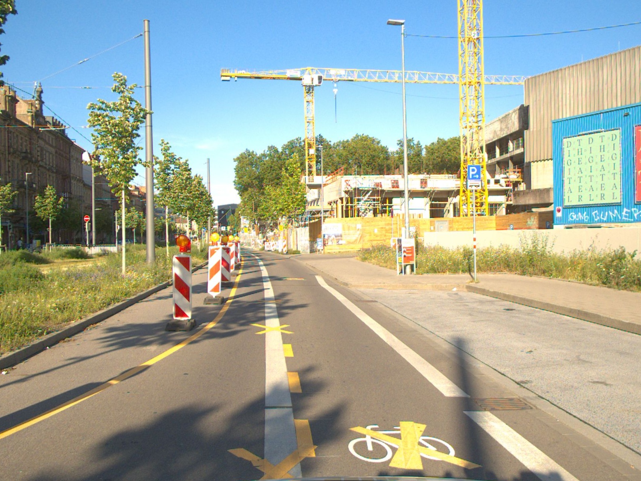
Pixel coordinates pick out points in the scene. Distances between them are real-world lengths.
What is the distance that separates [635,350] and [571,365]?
1.21 metres

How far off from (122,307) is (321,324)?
4.74m

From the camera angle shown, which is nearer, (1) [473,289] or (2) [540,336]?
(2) [540,336]

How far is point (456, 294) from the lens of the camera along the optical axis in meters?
16.5

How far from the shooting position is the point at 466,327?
35.6ft

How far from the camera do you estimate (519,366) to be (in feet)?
25.0

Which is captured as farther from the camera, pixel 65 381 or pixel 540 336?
pixel 540 336

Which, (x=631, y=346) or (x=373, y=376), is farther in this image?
(x=631, y=346)

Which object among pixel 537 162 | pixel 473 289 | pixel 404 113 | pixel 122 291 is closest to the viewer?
pixel 122 291

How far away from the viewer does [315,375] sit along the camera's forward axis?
23.7ft

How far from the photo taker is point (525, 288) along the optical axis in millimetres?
15373

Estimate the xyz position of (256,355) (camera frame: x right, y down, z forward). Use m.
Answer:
(-0.83, 1.42, 8.42)

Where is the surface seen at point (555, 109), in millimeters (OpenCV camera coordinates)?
(24744, -13154, 67155)

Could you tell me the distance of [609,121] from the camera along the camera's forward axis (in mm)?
39232

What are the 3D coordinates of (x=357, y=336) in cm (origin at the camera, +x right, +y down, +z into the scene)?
(57, 143, 1010)

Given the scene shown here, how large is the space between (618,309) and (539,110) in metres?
62.8

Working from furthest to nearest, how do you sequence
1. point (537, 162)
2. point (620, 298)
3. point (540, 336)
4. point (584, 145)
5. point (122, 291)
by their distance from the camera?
1. point (537, 162)
2. point (584, 145)
3. point (122, 291)
4. point (620, 298)
5. point (540, 336)

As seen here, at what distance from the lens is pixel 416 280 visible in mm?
19613

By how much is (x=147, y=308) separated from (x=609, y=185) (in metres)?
33.7

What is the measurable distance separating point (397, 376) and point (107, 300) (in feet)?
27.4

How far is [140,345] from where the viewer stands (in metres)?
9.14

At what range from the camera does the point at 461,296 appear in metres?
16.0

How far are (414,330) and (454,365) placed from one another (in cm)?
283
